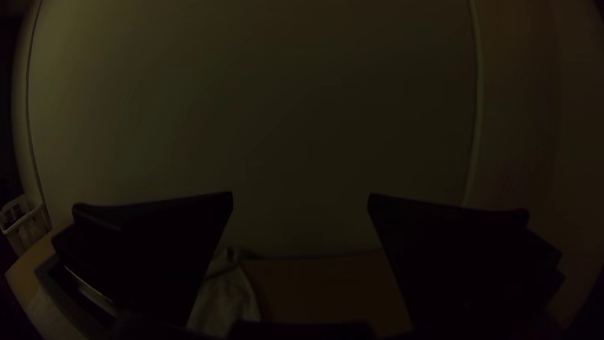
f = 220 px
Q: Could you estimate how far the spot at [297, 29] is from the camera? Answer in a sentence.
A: It's roughly 38.7cm from the lens.
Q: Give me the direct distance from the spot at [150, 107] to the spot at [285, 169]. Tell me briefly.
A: Roughly 34.8cm in a straight line.
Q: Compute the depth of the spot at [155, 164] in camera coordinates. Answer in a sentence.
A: I'd estimate 44.1cm.
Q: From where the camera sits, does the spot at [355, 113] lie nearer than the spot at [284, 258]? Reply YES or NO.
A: YES
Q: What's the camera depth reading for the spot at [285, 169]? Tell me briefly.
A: Around 46.1cm.
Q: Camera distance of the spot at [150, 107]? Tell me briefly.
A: About 40.9cm.
